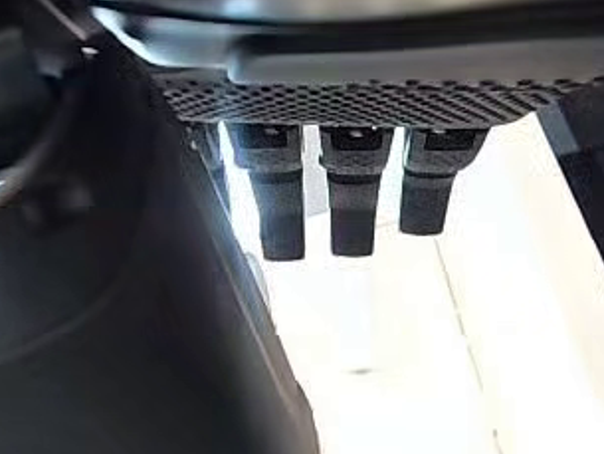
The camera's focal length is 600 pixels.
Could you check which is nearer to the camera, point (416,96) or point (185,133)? Point (185,133).
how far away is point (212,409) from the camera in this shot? 0.073 m.
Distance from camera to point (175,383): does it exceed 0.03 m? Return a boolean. True
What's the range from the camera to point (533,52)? 0.061 m.
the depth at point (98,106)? 0.058 m.
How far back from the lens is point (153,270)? 0.064 m.
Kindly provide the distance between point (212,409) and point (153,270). 0.020 m.
